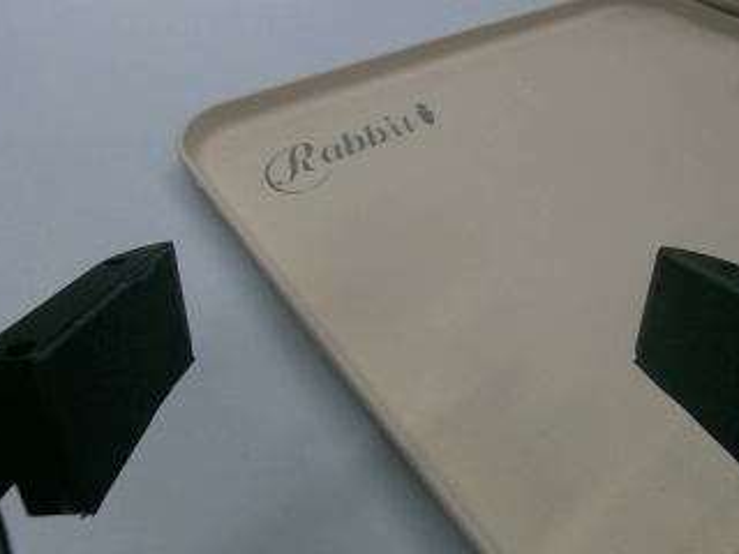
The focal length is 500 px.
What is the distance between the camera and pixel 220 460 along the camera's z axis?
5.71 inches

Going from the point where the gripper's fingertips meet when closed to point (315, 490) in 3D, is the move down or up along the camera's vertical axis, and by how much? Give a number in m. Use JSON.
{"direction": "down", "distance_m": 0.054}

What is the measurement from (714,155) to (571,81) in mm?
89

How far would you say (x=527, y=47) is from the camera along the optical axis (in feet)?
1.046

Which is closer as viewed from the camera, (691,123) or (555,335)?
(555,335)

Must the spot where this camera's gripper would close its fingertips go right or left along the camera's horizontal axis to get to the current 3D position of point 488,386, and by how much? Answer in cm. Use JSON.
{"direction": "right", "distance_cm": 2.6}

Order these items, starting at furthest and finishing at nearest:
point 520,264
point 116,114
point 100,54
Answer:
1. point 100,54
2. point 116,114
3. point 520,264

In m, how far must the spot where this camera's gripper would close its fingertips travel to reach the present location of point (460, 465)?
0.060

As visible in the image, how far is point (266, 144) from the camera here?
0.239 meters

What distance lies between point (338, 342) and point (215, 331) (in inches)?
1.71

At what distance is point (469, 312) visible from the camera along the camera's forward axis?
0.582 feet

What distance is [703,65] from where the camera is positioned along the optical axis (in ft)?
1.030

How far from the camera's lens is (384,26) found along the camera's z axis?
34.0 cm

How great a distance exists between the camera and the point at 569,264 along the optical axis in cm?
19.5

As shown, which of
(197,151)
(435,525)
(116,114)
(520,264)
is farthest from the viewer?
(116,114)

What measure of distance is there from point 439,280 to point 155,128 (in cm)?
16.6

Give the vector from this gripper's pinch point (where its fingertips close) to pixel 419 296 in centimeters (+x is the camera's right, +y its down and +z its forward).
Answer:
(0.6, 0.1, 6.9)

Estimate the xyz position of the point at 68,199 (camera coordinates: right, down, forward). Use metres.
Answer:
(-0.128, -0.033, 0.213)

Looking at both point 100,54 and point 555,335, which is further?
point 100,54

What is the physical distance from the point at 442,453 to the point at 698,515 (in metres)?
0.073

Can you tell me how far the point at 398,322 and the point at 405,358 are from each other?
0.015m

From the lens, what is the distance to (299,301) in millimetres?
171

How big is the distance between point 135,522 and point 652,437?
0.151 meters

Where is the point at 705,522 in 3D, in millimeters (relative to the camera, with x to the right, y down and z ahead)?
(93, 68, 136)

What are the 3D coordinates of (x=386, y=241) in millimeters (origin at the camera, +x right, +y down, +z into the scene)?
(7, -14, 199)

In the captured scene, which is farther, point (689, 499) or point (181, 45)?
point (181, 45)

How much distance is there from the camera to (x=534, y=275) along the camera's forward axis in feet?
0.624
